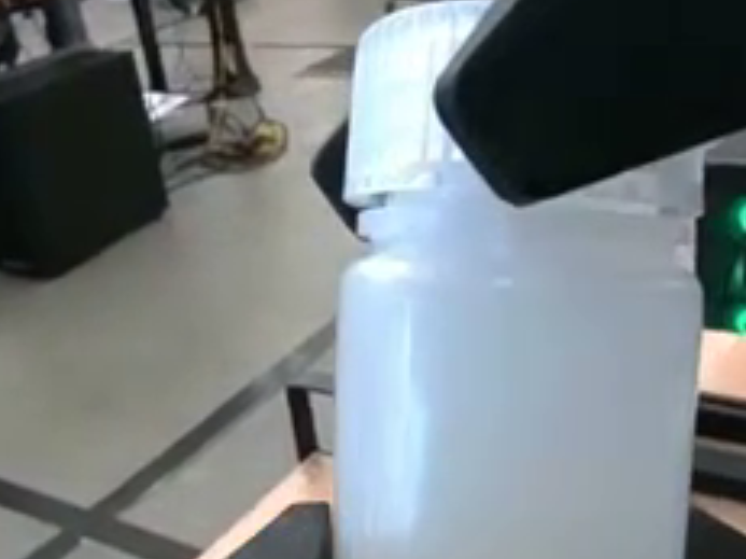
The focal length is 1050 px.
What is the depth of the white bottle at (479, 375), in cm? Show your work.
Physical size ≈ 3.2 cm
Edges: (338, 372), (697, 382)
Apparent size = √((697 - 338)² + (382 - 372)²) = 359 px
Distance = focal length × physical size / apparent size = 1050 × 3.2 / 359 = 9.4 cm
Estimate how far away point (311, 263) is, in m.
3.116
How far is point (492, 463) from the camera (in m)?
0.088
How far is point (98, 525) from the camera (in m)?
2.085
